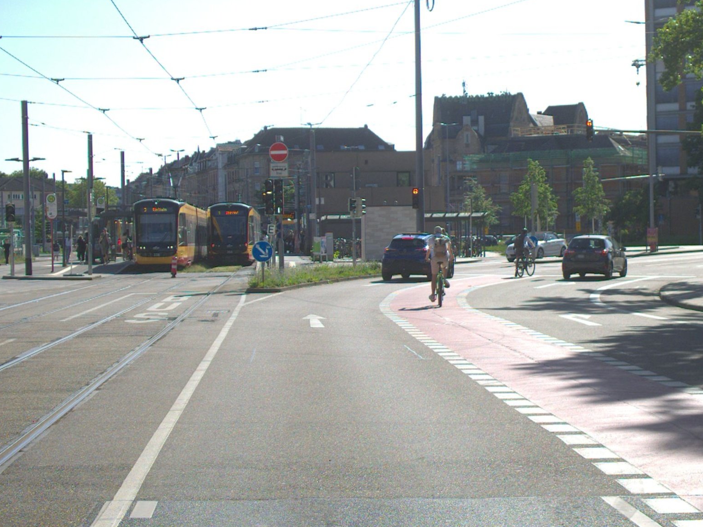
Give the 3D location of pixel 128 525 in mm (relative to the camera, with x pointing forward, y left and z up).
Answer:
(8530, 1212, -1417)

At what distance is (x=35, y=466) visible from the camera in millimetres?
10784

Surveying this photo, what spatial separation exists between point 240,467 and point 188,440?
149 centimetres

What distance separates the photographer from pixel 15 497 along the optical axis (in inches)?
373

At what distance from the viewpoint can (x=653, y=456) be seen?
1095 cm

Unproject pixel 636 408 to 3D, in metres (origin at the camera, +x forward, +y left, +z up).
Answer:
(14.32, -2.62, -1.32)

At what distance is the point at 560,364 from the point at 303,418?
21.2ft

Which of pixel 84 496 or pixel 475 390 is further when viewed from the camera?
pixel 475 390

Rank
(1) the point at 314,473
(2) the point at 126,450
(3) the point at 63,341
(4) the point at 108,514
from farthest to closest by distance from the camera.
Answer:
(3) the point at 63,341, (2) the point at 126,450, (1) the point at 314,473, (4) the point at 108,514

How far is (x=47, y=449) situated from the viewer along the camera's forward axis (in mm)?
11719

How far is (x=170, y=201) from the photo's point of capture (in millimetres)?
73902

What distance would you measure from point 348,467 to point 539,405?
14.2ft

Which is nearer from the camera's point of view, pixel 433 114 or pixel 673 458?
pixel 673 458

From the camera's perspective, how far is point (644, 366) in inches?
742

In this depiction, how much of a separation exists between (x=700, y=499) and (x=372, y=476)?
7.10 feet

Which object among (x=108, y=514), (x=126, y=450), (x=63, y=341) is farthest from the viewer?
(x=63, y=341)

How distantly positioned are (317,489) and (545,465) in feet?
5.74

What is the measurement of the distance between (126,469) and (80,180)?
66.3m

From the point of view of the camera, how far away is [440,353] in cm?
2121

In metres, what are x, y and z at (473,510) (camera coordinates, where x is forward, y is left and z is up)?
(9.02, -0.70, -1.42)

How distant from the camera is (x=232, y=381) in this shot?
56.5ft

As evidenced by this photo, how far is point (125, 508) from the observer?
906cm

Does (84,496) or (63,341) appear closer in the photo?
(84,496)
